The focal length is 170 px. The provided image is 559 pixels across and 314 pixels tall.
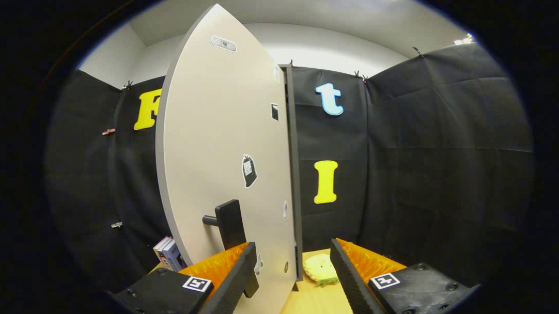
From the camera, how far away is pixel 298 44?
3.692 ft

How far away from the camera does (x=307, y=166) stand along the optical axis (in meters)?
1.065

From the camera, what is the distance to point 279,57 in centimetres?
108.0

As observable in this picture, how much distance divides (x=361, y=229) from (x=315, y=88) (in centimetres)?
130.2

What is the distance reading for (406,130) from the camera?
0.801 meters

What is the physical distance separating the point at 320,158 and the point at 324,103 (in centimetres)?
45.1

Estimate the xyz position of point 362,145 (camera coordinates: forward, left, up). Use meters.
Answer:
(1.130, -0.613, 0.108)

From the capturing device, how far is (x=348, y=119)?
3.673ft

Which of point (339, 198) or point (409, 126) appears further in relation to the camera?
point (339, 198)

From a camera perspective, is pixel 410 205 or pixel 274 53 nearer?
pixel 410 205

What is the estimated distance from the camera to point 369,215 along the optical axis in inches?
41.34

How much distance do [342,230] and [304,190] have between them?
499mm

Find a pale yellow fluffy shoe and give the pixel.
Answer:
(321, 270)

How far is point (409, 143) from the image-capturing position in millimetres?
779

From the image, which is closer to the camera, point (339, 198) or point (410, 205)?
point (410, 205)

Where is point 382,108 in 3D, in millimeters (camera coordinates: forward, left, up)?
(996, -733, 426)

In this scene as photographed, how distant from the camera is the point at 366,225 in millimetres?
1057

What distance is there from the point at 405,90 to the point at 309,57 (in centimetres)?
80.5

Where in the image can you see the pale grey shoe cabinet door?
(220, 149)
